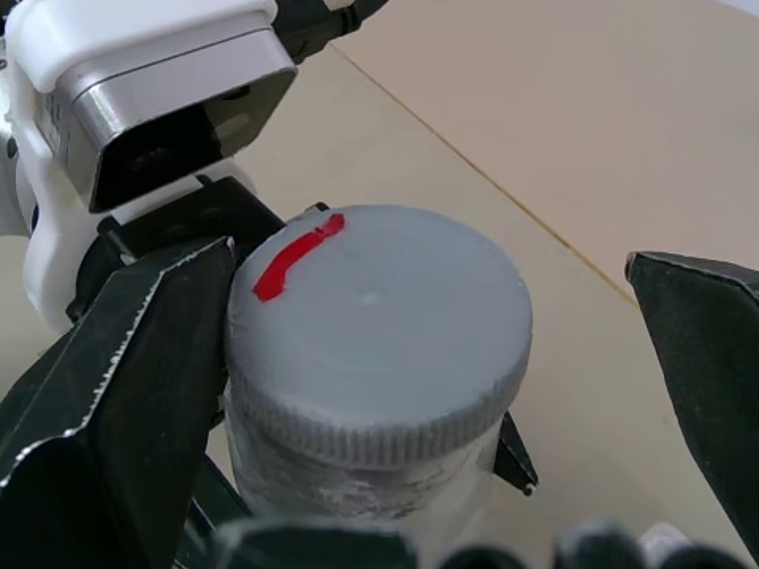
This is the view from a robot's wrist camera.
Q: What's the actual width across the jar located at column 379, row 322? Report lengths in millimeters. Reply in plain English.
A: To grasp the jar located at column 379, row 322, the gripper must open about 42 mm.
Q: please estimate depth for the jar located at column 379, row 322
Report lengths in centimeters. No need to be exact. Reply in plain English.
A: The jar located at column 379, row 322 has a depth from the camera of 9 cm.
